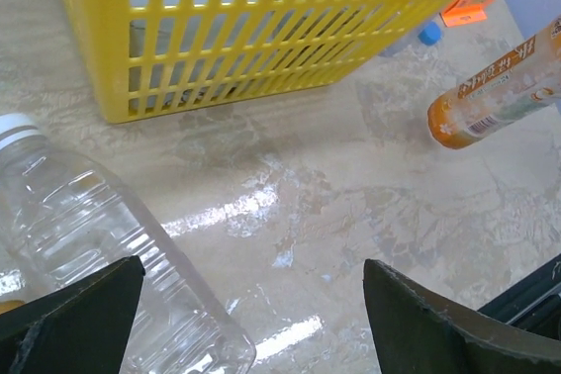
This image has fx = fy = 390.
[request] quick one: in the image, would the bottle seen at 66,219 go down or up to get to the white ribbed cap seen at 3,130?
[reply] up
[request] The orange label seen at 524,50 is where the bottle has to end up. Which way does it move, left or right?
[reply] right
[request] Compared to the white ribbed cap seen at 3,130, which way vertically is the orange label in the image, down or up?
[reply] up
